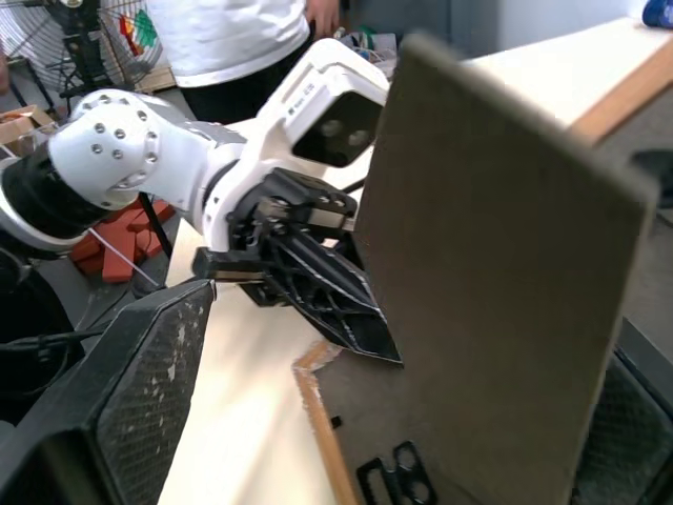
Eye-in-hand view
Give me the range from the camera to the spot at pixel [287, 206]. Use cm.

around 17.3 cm

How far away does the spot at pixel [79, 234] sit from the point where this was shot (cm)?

around 27.0 cm

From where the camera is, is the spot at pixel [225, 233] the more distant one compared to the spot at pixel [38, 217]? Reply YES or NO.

NO

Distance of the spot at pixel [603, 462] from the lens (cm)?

around 6.7 cm

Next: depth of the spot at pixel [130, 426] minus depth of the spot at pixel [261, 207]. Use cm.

around -11.3 cm

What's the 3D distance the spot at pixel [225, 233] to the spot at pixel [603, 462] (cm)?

around 16.0 cm

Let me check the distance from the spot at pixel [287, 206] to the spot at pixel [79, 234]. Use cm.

around 17.6 cm

